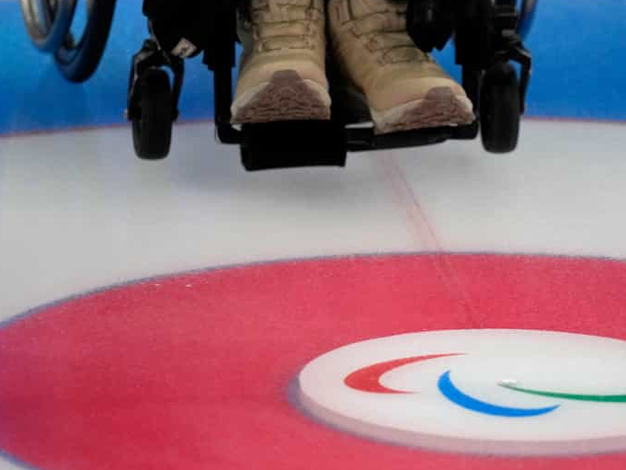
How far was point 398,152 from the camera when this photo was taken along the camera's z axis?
8919 mm

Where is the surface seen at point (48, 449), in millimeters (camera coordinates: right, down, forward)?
(-375, 303, 5278)

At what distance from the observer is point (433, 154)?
350 inches

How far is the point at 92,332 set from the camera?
6.33 m

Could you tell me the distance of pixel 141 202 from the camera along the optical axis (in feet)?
26.3

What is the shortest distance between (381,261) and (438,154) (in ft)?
5.68

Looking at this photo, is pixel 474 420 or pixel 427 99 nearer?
pixel 474 420

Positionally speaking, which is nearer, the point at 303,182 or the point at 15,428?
the point at 15,428

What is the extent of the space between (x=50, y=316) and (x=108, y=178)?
1.94 metres

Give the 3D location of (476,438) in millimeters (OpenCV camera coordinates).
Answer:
(236, 293, 5348)

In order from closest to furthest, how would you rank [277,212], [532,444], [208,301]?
[532,444]
[208,301]
[277,212]

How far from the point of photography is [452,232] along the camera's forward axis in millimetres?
7581

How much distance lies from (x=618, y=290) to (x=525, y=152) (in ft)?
7.06

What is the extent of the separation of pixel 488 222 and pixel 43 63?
3.57 m

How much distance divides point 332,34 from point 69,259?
122cm

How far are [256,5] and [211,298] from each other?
138 centimetres

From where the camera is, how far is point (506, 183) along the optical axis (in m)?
8.36

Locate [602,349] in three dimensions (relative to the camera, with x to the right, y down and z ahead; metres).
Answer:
(0.48, 0.19, 6.17)

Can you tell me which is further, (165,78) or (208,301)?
(165,78)

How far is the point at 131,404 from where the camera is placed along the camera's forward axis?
5654 millimetres

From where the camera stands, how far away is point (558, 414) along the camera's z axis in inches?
219

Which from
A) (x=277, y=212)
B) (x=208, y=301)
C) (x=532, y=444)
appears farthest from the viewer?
(x=277, y=212)

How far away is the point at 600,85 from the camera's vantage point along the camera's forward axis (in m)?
10.6
